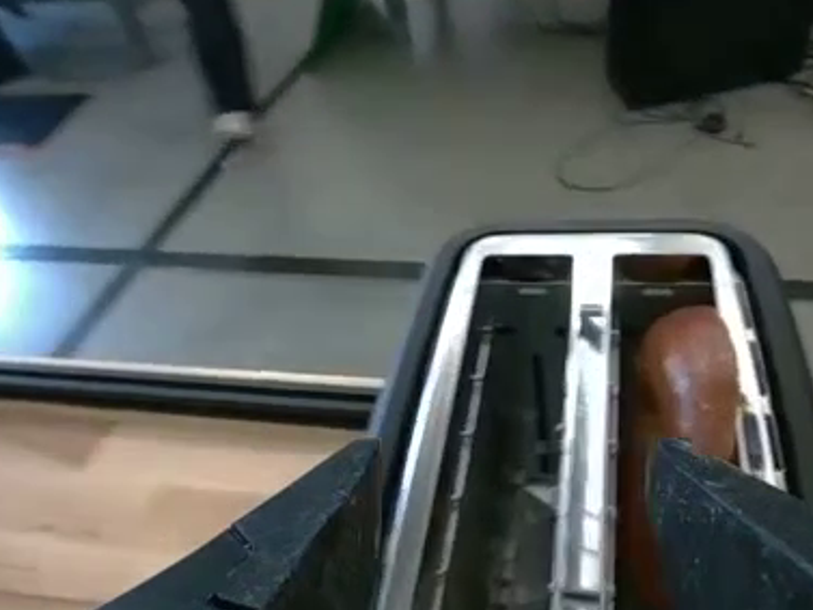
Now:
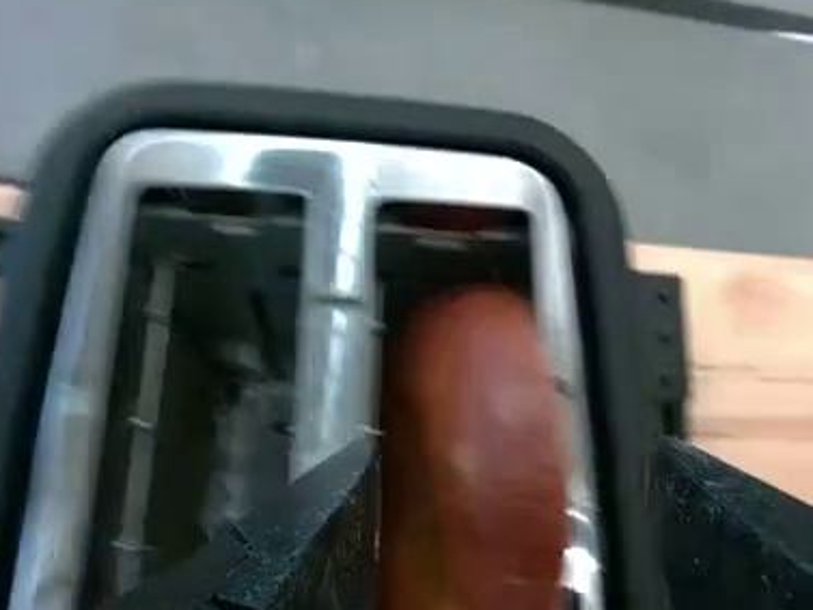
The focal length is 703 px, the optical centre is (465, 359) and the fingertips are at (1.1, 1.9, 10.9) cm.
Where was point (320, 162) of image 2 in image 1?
[582, 241]
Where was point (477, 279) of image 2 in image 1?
[681, 305]
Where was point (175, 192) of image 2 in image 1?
[501, 258]
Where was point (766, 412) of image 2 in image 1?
out of view
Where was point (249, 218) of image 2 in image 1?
[540, 282]
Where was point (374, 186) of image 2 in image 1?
[614, 249]
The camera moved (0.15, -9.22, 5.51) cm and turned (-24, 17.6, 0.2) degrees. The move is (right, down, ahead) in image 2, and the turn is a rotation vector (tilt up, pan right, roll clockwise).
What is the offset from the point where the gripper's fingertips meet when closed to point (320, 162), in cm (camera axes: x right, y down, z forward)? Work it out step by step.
Same point in image 1: (582, 241)
Lens distortion: small
Corrected for the turn = (582, 241) rotated by (24, -17.6, -0.2) degrees = (361, -108)
Shift in y = -108 − 162 = -270 px
Pixels from centre = -108 − 359 = -467 px
Depth = (focal length × move down − pixels from centre × move ahead) ÷ shift = (703 × (-9.22) − (-467) × 5.51) ÷ (-270) = (-6481.66 − (-2573.17)) ÷ (-270) = -3908.49 ÷ (-270) = 14.5 cm
Right of the camera = (x − centre x) × depth ÷ focal length = (320 − 465) × 14.5 ÷ 703 = -3.0 cm
Down from the camera = (y − centre y) × depth ÷ focal length = (162 − 359) × 14.5 ÷ 703 = -4.1 cm
Offset = (right, down, depth) − fingertips = (-3.0, -4.1, 14.5) − (1.1, 1.9, 10.9) = (-4.1, -6.0, 3.6) cm
Would closing now pinch that exact spot? no
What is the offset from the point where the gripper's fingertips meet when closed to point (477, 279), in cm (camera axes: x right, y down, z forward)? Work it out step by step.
Same point in image 1: (681, 305)
Lens distortion: small
Corrected for the turn = (681, 305) rotated by (24, -17.6, -0.2) degrees = (468, -13)
Shift in y = -13 − 279 = -292 px
Pixels from centre = -13 − 359 = -372 px
Depth = (focal length × move down − pixels from centre × move ahead) ÷ shift = (703 × (-9.22) − (-372) × 5.51) ÷ (-292) = (-6481.66 − (-2049.72)) ÷ (-292) = -4431.94 ÷ (-292) = 15.2 cm
Right of the camera = (x − centre x) × depth ÷ focal length = (477 − 465) × 15.2 ÷ 703 = 0.3 cm
Down from the camera = (y − centre y) × depth ÷ focal length = (279 − 359) × 15.2 ÷ 703 = -1.7 cm
Offset = (right, down, depth) − fingertips = (0.3, -1.7, 15.2) − (1.1, 1.9, 10.9) = (-0.8, -3.6, 4.3) cm
Would closing now pinch that exact spot? no
